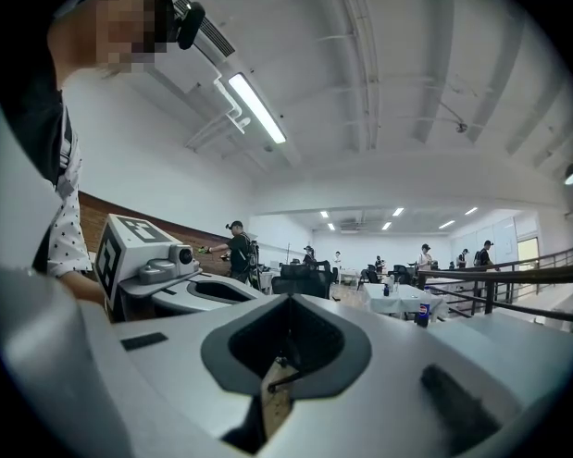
Prompt: quick q: the spot at (363, 253) under 7 ft from the cam?
Response: No

Prompt: Measure the straight-line distance from the spot at (343, 231) to the spot at (323, 250).
Response: Approx. 3.6 ft

Prompt: nearer the camera? the spot at (377, 143) or the spot at (202, 284)
Response: The spot at (202, 284)

Prompt: Find the depth of the spot at (343, 231).
Response: Approx. 16.3 ft

